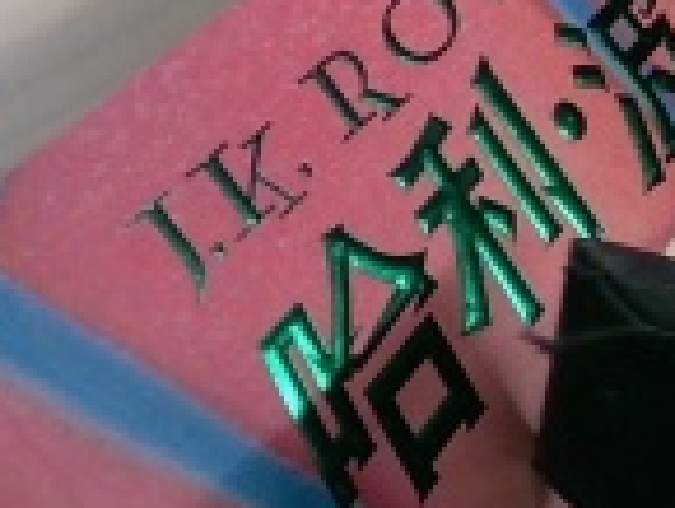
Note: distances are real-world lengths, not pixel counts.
<question>What distance is there between the point at [90, 468] and the point at [430, 165]?</question>
<answer>6.0cm.</answer>
<question>How much more remote from the camera is the point at [668, 198] than the point at [328, 174]?</question>
<answer>3.8cm.</answer>
<question>Not the pixel distance, the real one: how far is the point at [328, 174] from the point at [239, 449]?</question>
<answer>2.9cm.</answer>
